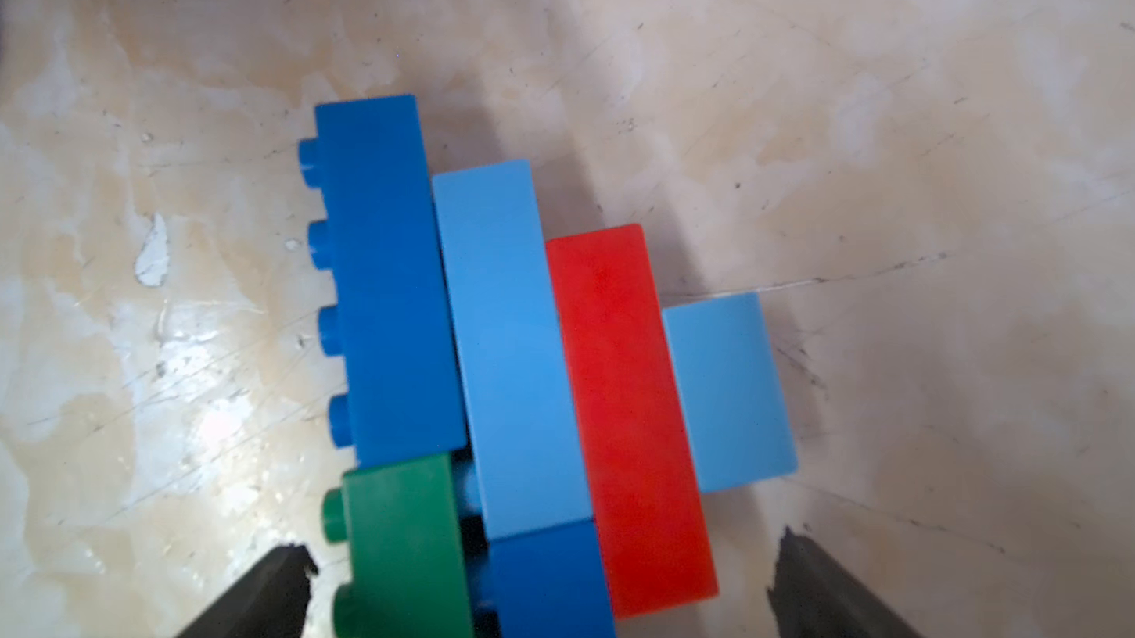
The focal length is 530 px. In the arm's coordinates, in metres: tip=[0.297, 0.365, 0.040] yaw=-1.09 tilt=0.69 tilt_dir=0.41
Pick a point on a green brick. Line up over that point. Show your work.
Green brick: at (414, 596)
Spot straight below the gripper: (538, 585)
Offset right in the picture ≈ -0.022 m
Offset up in the picture ≈ -0.001 m
Picture right, in the arm's axes = (cos(yaw), sin(yaw)) = (cos(-1.09), sin(-1.09)) = (0.462, -0.887)
Picture up, in the arm's axes = (-sin(yaw), cos(yaw)) = (0.887, 0.462)
Move = offset right · picture right + offset up · picture up = -0.022 · (0.462, -0.887) + (-0.001) · (0.887, 0.462) = (-0.011, 0.019) m
Target = tip + move = (0.297, 0.365) + (-0.011, 0.019) = (0.286, 0.384) m
Length of the move = √((-0.011)² + 0.019²) = 0.022 m
Lined up before the move (within 0.02 m)? 0.022 ≥ 0.02, so no
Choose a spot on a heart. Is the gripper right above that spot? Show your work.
Heart: at (511, 353)
Spot straight below the gripper: (538, 585)
Offset right in the picture ≈ -0.005 m
Offset up in the picture ≈ 0.039 m
Picture right, in the arm's axes = (cos(yaw), sin(yaw)) = (cos(-1.09), sin(-1.09)) = (0.462, -0.887)
Picture up, in the arm's axes = (-sin(yaw), cos(yaw)) = (0.887, 0.462)
Move = offset right · picture right + offset up · picture up = -0.005 · (0.462, -0.887) + 0.039 · (0.887, 0.462) = (0.032, 0.022) m
Target = tip + move = (0.297, 0.365) + (0.032, 0.022) = (0.329, 0.387) m
Length of the move = √(0.032² + 0.022²) = 0.039 m
Lined up (within 0.02 m)? 0.039 ≥ 0.02, so no
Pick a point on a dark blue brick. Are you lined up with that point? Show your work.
Dark blue brick: at (380, 278)
Spot straight below the gripper: (538, 585)
Offset right in the picture ≈ -0.030 m
Offset up in the picture ≈ 0.051 m
Picture right, in the arm's axes = (cos(yaw), sin(yaw)) = (cos(-1.09), sin(-1.09)) = (0.462, -0.887)
Picture up, in the arm's axes = (-sin(yaw), cos(yaw)) = (0.887, 0.462)
Move = offset right · picture right + offset up · picture up = -0.030 · (0.462, -0.887) + 0.051 · (0.887, 0.462) = (0.031, 0.050) m
Target = tip + move = (0.297, 0.365) + (0.031, 0.050) = (0.328, 0.415) m
Length of the move = √(0.031² + 0.050²) = 0.059 m
Lined up (within 0.02 m)? 0.059 ≥ 0.02, so no
